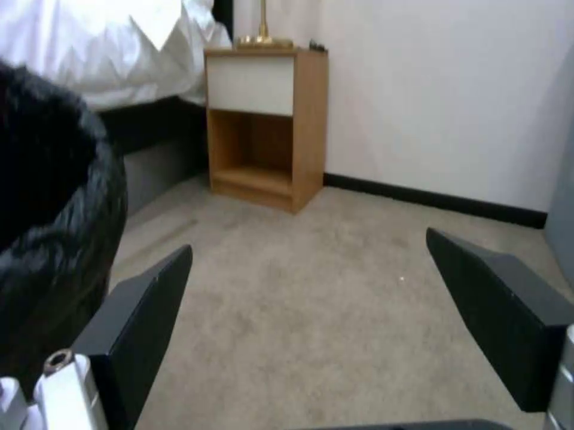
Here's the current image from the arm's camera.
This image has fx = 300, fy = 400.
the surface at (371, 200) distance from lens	1225 mm
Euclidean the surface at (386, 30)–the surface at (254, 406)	1078 mm
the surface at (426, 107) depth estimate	1113 mm
